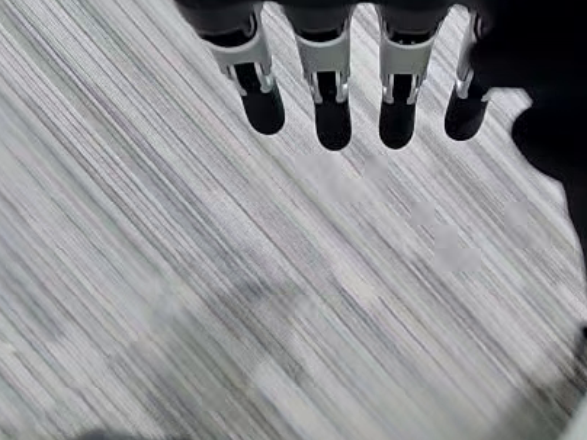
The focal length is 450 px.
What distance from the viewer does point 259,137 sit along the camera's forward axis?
1.912 feet

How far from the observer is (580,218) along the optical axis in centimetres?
6.2

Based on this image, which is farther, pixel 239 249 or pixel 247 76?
pixel 239 249

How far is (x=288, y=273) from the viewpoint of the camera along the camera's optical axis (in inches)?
21.04

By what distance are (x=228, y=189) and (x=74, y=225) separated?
16.3 cm

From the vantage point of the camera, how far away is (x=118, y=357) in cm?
48.8

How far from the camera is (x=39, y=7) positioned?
596 millimetres

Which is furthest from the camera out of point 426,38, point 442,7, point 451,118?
point 451,118

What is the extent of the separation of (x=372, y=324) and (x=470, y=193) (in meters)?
0.228

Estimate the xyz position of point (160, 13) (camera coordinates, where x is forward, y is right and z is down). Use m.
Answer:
(0.618, -0.172, -0.272)

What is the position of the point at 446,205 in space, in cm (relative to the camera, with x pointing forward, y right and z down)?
(58.8, 20.5, -1.9)

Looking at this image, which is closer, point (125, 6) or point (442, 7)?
point (442, 7)

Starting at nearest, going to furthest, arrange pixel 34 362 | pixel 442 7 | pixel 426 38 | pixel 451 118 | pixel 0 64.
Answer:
pixel 442 7, pixel 426 38, pixel 451 118, pixel 34 362, pixel 0 64

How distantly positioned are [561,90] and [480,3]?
0.017m

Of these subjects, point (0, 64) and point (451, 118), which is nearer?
point (451, 118)

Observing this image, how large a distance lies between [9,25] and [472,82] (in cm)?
61.6

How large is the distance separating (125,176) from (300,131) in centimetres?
21.3

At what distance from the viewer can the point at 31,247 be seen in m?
0.508

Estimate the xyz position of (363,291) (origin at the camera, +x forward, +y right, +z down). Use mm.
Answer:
(540, 85, 85)

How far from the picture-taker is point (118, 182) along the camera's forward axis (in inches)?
21.31

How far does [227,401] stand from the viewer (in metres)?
0.489

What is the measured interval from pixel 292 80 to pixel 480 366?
0.438m

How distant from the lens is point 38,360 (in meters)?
0.479
